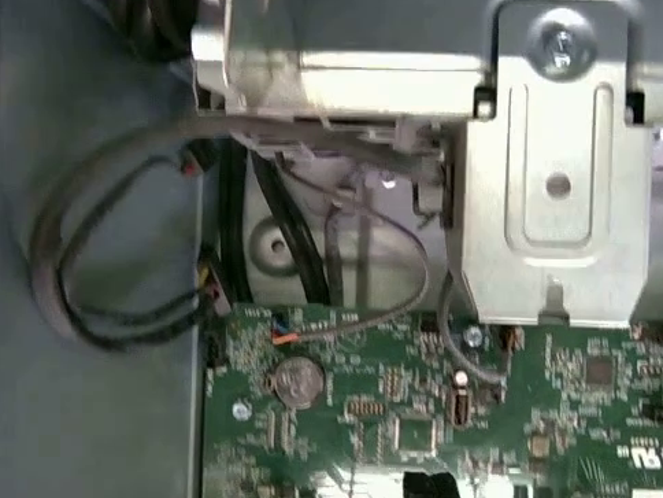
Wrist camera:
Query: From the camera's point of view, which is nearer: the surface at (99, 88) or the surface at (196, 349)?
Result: The surface at (99, 88).
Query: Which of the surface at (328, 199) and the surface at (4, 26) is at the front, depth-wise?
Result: The surface at (4, 26).
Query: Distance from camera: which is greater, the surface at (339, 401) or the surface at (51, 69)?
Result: The surface at (339, 401).
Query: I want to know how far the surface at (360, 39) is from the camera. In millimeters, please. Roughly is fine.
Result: About 139 mm.
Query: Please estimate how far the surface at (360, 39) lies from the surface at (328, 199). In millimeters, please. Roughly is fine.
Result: About 103 mm.
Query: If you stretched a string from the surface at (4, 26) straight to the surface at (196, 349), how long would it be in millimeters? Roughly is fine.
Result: About 145 mm.
